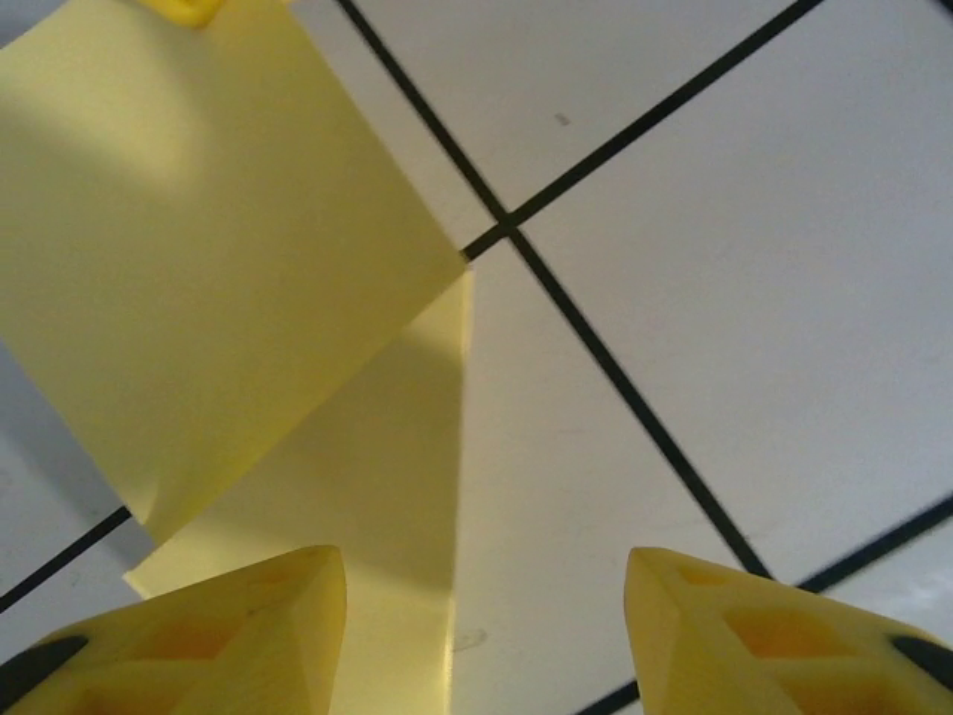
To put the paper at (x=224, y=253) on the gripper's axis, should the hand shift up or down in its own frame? up
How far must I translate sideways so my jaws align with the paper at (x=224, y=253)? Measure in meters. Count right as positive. -0.051
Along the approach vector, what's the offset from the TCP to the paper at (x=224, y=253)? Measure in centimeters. 4.4
